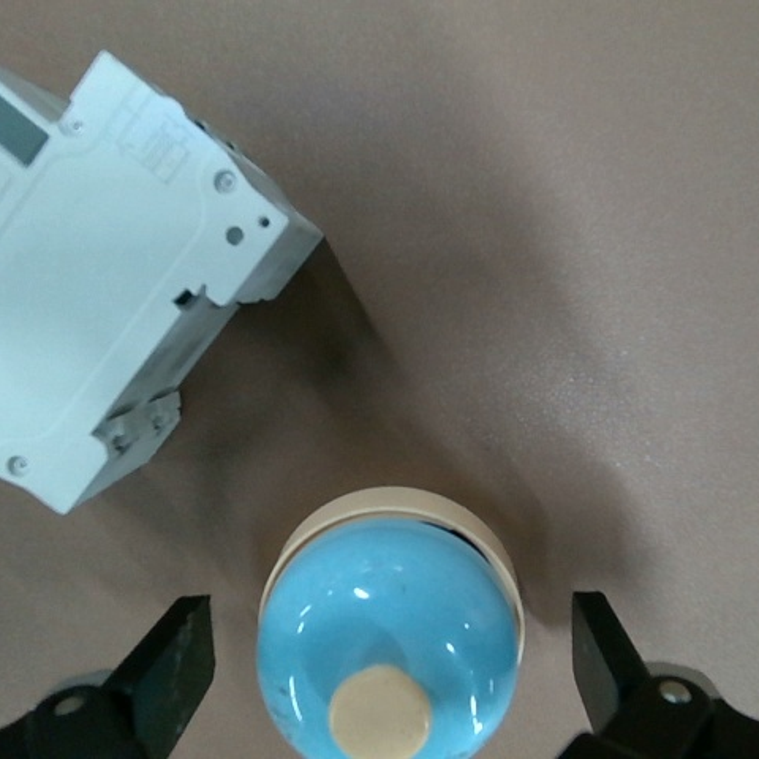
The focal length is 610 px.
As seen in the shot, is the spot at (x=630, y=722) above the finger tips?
No.

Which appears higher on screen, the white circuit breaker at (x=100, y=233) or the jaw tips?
The white circuit breaker at (x=100, y=233).

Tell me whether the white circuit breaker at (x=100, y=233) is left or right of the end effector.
Left.

